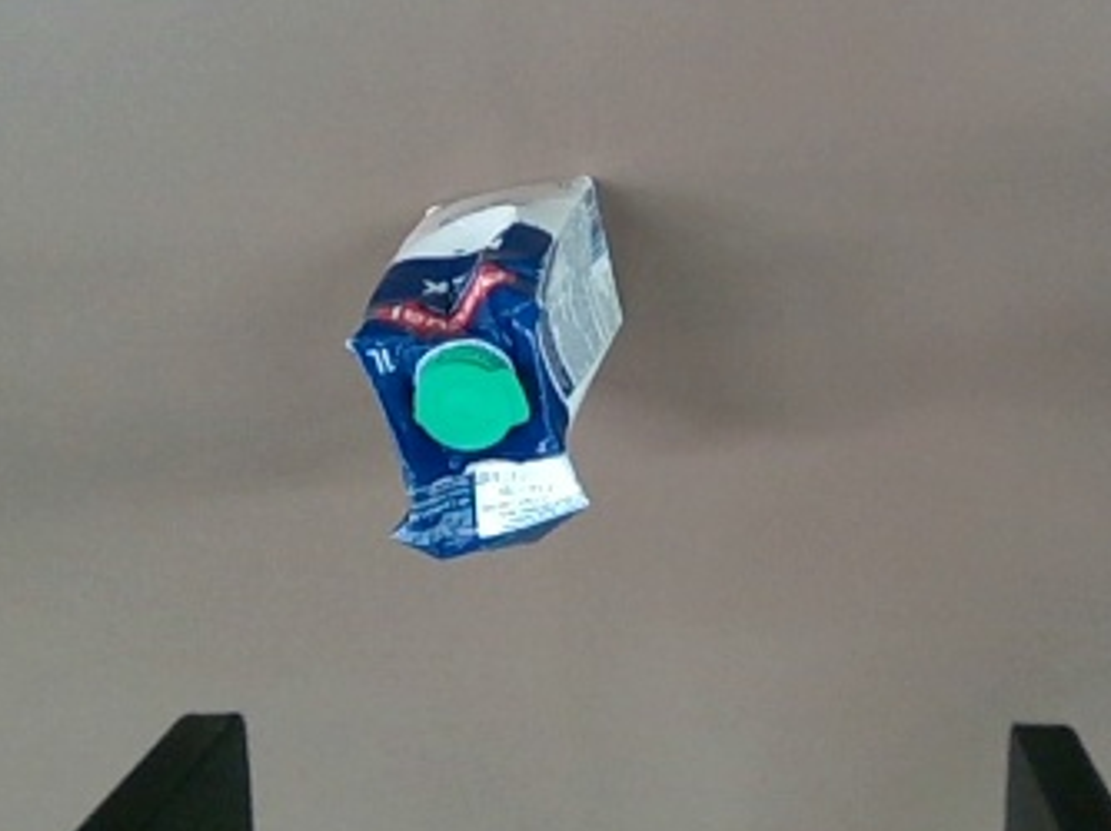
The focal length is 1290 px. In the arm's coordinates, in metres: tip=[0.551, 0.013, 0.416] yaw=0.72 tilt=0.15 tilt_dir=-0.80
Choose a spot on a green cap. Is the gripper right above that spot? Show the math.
Green cap: at (470, 400)
Where the gripper would land: (685, 172)
Error right in the picture ≈ -0.063 m
Error up in the picture ≈ -0.035 m
Picture right, in the arm's axes = (cos(yaw), sin(yaw)) = (cos(0.72), sin(0.72)) = (0.752, 0.659)
Picture up, in the arm's axes = (-sin(yaw), cos(yaw)) = (-0.659, 0.752)
Move = error right × picture right + error up × picture up = -0.063 × (0.752, 0.659) + (-0.035) × (-0.659, 0.752) = (-0.024, -0.068) m
New position = tip + move = (0.551, 0.013) + (-0.024, -0.068) = (0.527, -0.055) m
Distance to move = √((-0.024)² + (-0.068)²) = 0.072 m
Lined up (within 0.02 m)? 0.072 ≥ 0.02, so no
